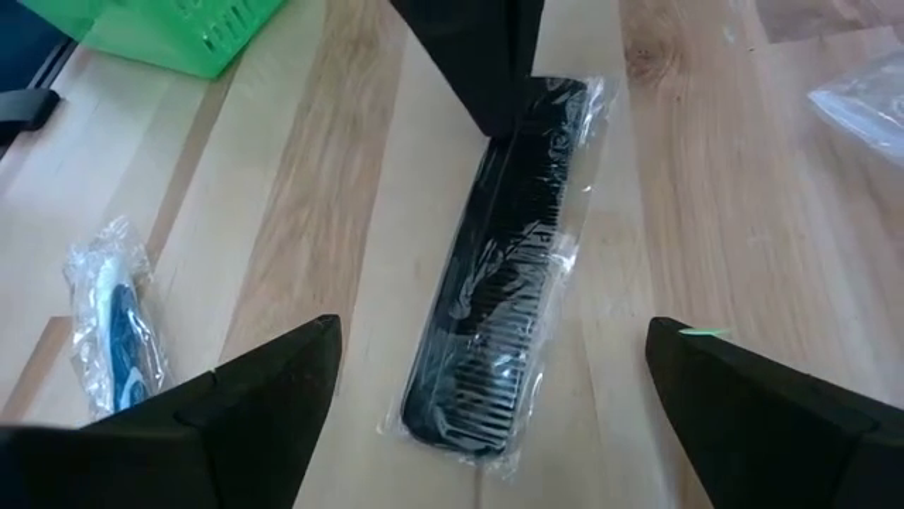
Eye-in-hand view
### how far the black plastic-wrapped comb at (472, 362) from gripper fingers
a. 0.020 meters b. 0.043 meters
a. 0.020 meters

